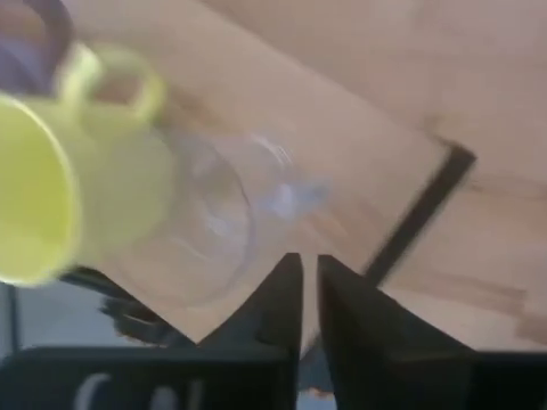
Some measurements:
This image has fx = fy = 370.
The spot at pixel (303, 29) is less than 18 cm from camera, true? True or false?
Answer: false
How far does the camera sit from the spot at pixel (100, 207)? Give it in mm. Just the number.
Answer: 160
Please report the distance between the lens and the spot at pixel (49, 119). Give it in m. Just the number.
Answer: 0.155
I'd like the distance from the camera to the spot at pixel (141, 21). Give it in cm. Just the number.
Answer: 22.9
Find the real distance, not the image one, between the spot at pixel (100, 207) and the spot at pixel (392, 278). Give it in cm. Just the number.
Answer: 28.8
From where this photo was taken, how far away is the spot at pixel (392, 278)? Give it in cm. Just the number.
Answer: 36.4
